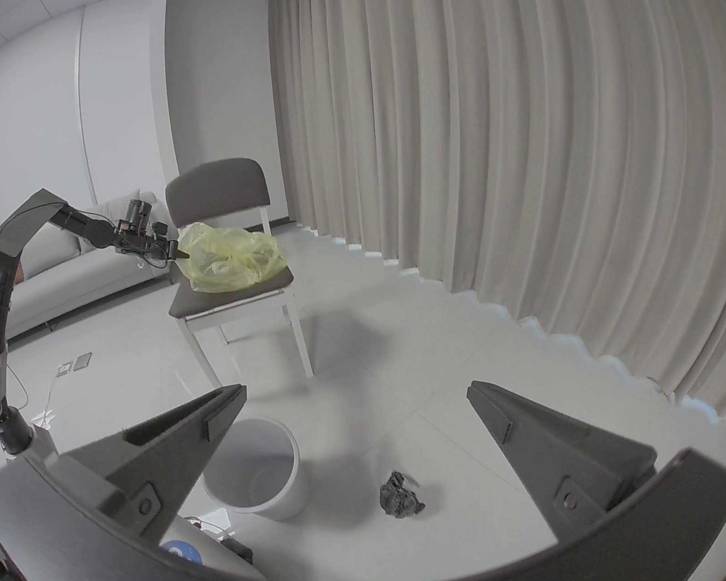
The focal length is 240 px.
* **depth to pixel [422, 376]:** 34.9 inches
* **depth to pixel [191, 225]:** 23.5 inches
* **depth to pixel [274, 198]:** 103.7 inches
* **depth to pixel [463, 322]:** 44.7 inches
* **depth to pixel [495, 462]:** 22.7 inches
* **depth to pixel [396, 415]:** 29.9 inches
